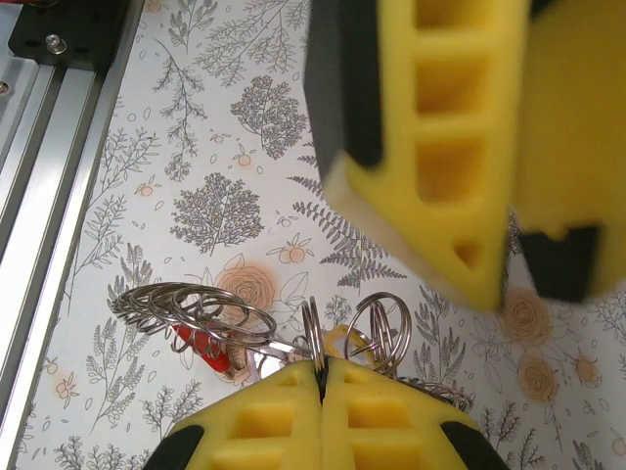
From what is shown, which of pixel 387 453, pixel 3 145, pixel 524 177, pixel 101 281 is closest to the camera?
pixel 387 453

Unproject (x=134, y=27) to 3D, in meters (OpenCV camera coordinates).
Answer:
(-0.150, -0.170, 0.311)

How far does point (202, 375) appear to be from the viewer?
0.763ft

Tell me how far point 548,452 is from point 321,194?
0.225m

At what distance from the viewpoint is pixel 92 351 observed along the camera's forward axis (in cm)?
23.0

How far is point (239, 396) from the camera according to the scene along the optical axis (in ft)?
0.239

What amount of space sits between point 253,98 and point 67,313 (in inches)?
7.88

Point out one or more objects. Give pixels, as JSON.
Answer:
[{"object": "red-headed key", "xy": [200, 345]}, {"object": "keyring", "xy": [312, 338]}]

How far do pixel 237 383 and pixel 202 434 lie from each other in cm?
18.5

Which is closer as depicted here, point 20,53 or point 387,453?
point 387,453

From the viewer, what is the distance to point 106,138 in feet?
0.909

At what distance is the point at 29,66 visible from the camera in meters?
0.287

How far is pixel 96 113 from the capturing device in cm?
28.3

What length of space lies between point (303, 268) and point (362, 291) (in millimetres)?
43

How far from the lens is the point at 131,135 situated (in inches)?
10.98

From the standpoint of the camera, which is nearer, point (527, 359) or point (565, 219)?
point (565, 219)

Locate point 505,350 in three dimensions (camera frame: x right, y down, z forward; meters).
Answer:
(0.129, 0.079, 0.259)

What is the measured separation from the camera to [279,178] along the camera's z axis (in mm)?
281
